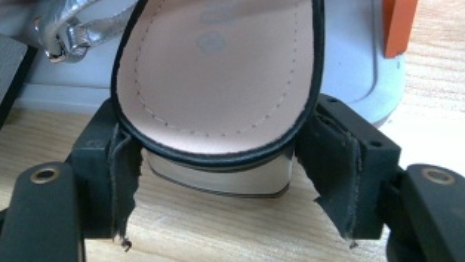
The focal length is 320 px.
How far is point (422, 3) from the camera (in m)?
0.14
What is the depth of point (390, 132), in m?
0.12
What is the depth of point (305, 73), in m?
0.08
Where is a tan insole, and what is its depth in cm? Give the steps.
Position in the image: (215, 76)
Edge pixels: (120, 61), (312, 52)
Size in pixels = sqrt((312 - 120)**2 + (61 - 52)**2) = 192 px
Real size ~ 5.0 cm
Depth = focal length * real size / size in pixels = 320 * 5.0 / 192 = 8.3 cm
